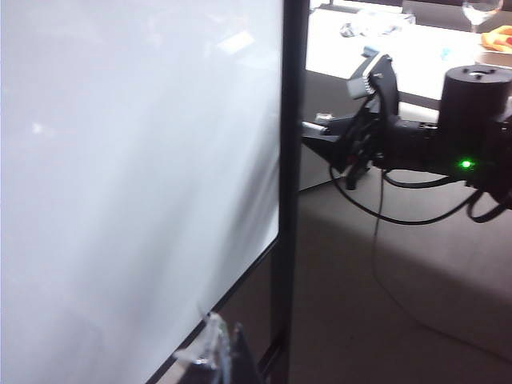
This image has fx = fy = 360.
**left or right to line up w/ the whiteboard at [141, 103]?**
left

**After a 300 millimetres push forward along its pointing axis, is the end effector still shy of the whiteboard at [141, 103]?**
no

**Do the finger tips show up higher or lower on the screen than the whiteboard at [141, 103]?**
lower

